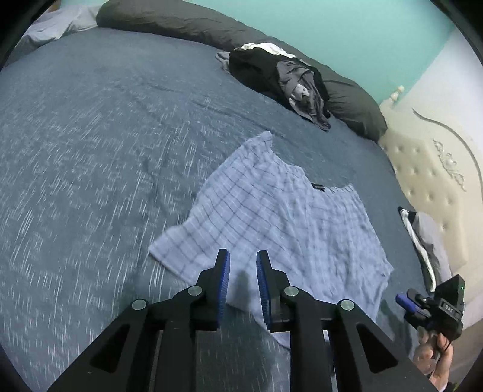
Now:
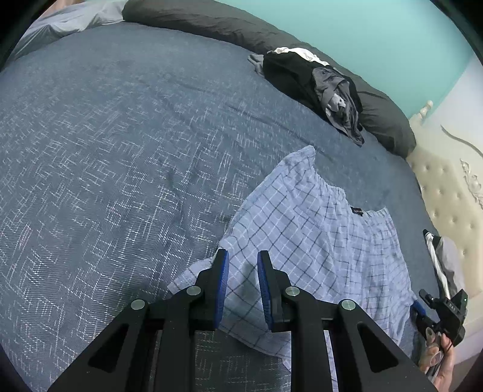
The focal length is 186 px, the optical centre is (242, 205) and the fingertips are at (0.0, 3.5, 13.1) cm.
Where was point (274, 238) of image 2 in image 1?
[235, 207]
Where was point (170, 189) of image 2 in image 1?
[146, 173]
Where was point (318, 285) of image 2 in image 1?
[279, 247]
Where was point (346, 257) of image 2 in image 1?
[305, 223]
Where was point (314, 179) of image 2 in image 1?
[271, 159]
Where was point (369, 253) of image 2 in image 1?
[332, 222]
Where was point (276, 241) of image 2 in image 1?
[237, 211]
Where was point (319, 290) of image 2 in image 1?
[280, 251]
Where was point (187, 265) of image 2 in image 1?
[163, 231]
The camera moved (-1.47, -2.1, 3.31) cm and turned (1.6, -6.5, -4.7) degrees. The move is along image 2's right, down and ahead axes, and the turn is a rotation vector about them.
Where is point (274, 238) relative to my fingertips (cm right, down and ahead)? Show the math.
In image 1: (235, 207)
Lens distortion: small
Without the rotation = (235, 207) rotated by (-1.6, 6.5, 4.7) degrees = (256, 212)
Shift in y = 212 - 238 = -26 px
Pixels from centre = 212 - 205 = 7 px
Depth = (focal length · move down - pixels from centre · move ahead) / shift = (186 · (-2.1) - 7 · 3.31) / (-26) = (-390.6 - 23.17) / (-26) = -413.77 / (-26) = 15.9 cm
Right of the camera = (x - centre x) · depth / focal length = (274 - 242) · 15.9 / 186 = 2.7 cm
Down from the camera = (y - centre y) · depth / focal length = (238 - 205) · 15.9 / 186 = 2.8 cm
From the fingertips = (right, down, depth) - fingertips = (2.7, 2.8, 15.9) - (0.0, 3.5, 13.1) = (2.7, -0.7, 2.8) cm
Would closing now pinch that exact spot? no
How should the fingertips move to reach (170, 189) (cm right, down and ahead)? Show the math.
In image 1: (146, 173)
Lens distortion: too large to triangulate
Depth ≈ 14.7 cm
Right of the camera ≈ -6.1 cm
Down from the camera ≈ -1.4 cm
From the fingertips = (right, down, depth) - fingertips = (-6.1, -1.4, 14.7) - (0.0, 3.5, 13.1) = (-6.1, -4.9, 1.6) cm
Would closing now pinch that exact spot? no
